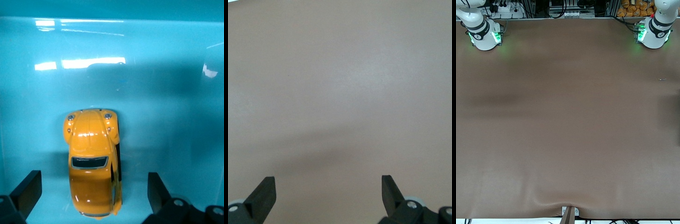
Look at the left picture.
Query: Which is closer, the yellow beetle car at (x=93, y=163) or the turquoise bin at (x=175, y=83), to the gripper fingertips?
Result: The closer one is the yellow beetle car.
